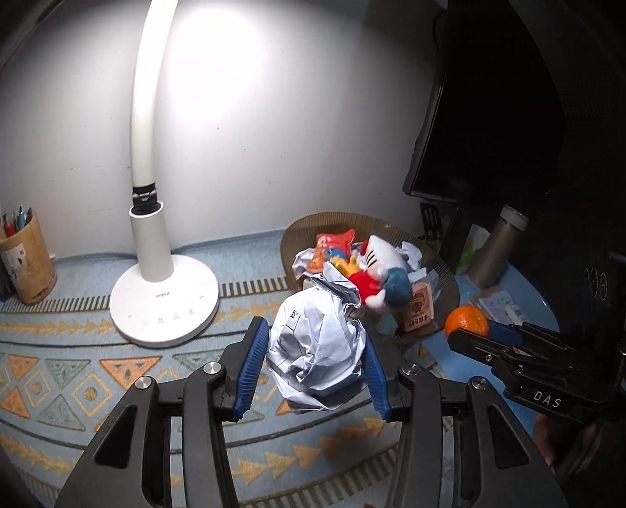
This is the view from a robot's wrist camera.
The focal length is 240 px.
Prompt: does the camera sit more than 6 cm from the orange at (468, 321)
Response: yes

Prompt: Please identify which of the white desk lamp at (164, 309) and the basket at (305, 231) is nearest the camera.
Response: the white desk lamp

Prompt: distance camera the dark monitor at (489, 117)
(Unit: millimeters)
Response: roughly 269 mm

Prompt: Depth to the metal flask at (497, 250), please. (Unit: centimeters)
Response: roughly 40.3 cm

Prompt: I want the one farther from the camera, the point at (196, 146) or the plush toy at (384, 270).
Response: the point at (196, 146)

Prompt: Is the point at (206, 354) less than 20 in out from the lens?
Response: yes

